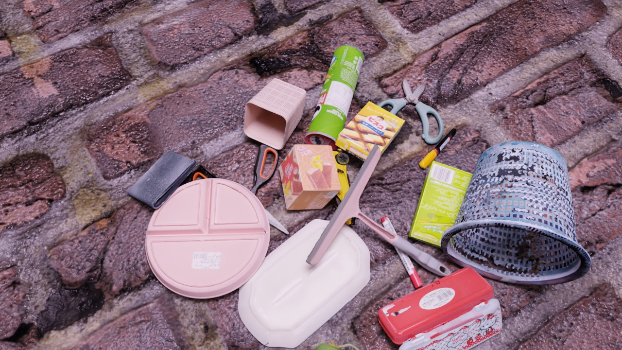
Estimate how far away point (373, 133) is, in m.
0.876
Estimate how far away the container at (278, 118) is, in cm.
90.2
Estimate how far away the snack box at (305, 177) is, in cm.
84.3
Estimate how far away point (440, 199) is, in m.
0.846
